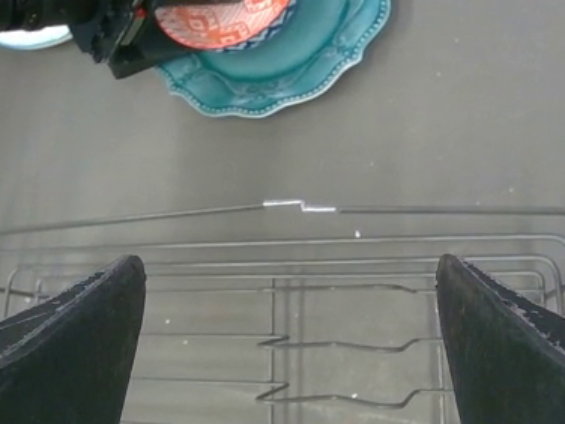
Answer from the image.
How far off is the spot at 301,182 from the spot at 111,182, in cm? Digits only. 16.1
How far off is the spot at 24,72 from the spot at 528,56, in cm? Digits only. 42.8
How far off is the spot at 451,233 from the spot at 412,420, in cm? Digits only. 12.3
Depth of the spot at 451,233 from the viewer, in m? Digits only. 0.391
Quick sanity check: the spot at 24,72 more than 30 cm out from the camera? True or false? true
